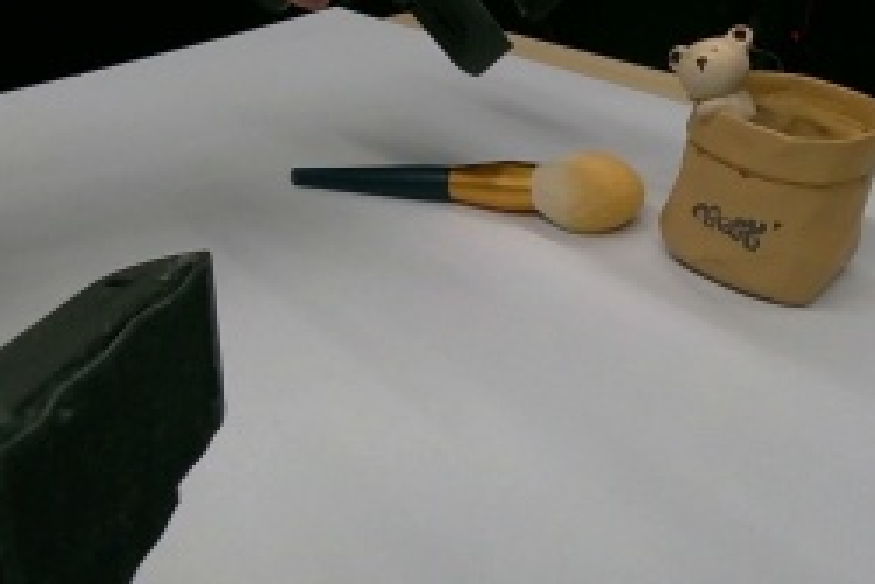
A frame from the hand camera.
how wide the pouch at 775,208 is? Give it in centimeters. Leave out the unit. 7
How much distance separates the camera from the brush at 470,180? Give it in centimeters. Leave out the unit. 39
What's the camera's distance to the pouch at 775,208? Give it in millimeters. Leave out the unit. 297
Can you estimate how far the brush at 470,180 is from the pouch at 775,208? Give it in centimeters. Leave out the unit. 15
